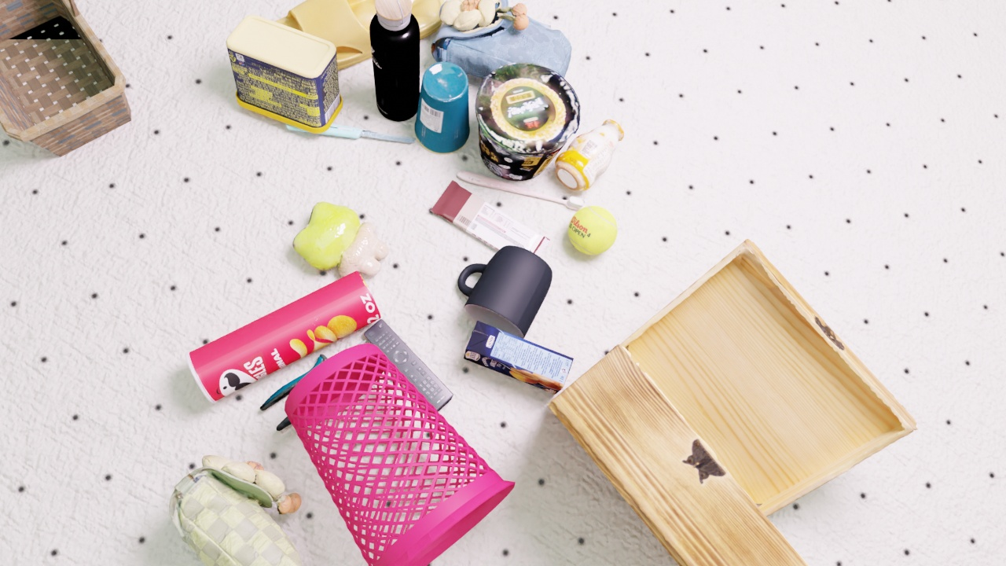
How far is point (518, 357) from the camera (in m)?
0.877
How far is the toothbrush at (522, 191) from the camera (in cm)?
99.4
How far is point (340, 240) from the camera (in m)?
0.906
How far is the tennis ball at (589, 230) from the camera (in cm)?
96.0
